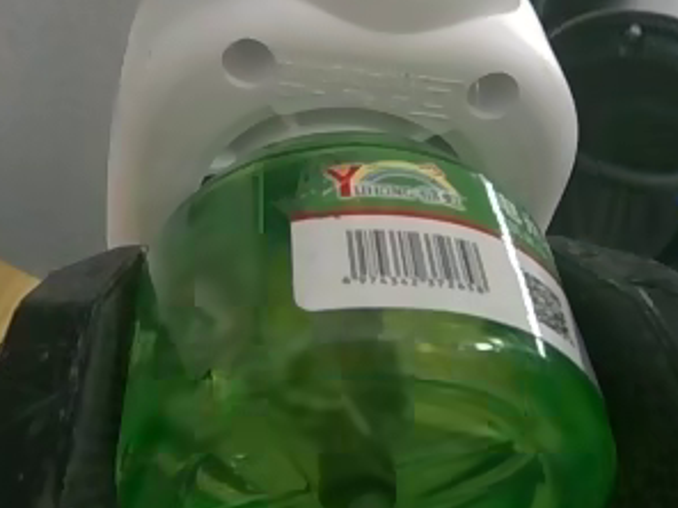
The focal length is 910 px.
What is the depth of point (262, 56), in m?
0.090
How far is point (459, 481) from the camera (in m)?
0.074
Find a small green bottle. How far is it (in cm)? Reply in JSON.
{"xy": [367, 426], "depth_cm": 7.0}
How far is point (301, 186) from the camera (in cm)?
7.8
